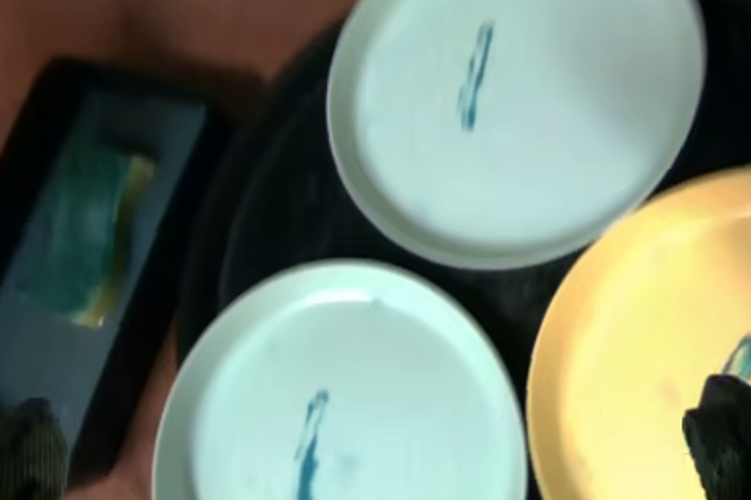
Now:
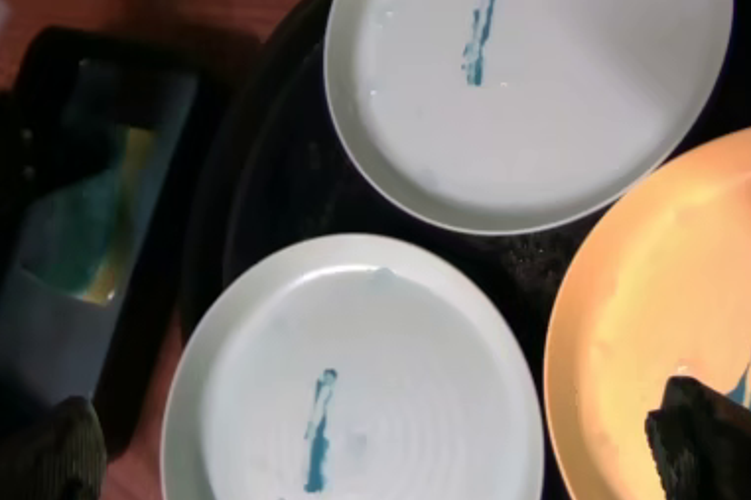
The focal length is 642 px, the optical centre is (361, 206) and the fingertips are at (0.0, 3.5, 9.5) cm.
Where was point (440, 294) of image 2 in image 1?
[430, 323]
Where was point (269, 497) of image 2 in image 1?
out of view
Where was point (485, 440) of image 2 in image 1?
[470, 464]
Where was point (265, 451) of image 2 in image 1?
[254, 471]
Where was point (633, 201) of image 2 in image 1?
[614, 239]
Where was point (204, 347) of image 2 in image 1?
[199, 366]
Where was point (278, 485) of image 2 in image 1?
out of view
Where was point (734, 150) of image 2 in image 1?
[706, 192]
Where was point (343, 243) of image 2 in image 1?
[340, 268]
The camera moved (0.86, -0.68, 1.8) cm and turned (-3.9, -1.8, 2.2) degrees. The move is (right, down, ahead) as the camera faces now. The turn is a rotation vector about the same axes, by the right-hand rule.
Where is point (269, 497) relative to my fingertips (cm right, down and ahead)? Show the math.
Match in image 1: out of view, so can't triangulate
Estimated depth ≈ 31.1 cm
Right of the camera = (x - centre x) * depth / focal length = (269 - 361) * 31.1 / 642 = -4.5 cm
Down from the camera = (y - centre y) * depth / focal length = (497 - 206) * 31.1 / 642 = 14.1 cm
From the fingertips = (right, down, depth) - fingertips = (-4.5, 14.1, 31.1) - (0.0, 3.5, 9.5) = (-4.5, 10.6, 21.6) cm
Between the fingers? no
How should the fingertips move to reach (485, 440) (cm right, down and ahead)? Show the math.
Match in image 1: (470, 464)
Lens distortion: small
Without the rotation = (470, 464) rotated by (3.9, 1.8, -2.2) degrees = (497, 411)
Parallax in y = 411 - 440 = -29 px
Pixels from centre = 411 - 206 = 205 px
Depth = (focal length * move down - pixels from centre * move ahead) / parallax = (642 * (-0.68) - 205 * 1.8) / (-29) = (-436.56 - 369) / (-29) = -805.56 / (-29) = 27.8 cm
Right of the camera = (x - centre x) * depth / focal length = (485 - 361) * 27.8 / 642 = 5.4 cm
Down from the camera = (y - centre y) * depth / focal length = (440 - 206) * 27.8 / 642 = 10.1 cm
From the fingertips = (right, down, depth) - fingertips = (5.4, 10.1, 27.8) - (0.0, 3.5, 9.5) = (5.4, 6.6, 18.3) cm
Between the fingers? no
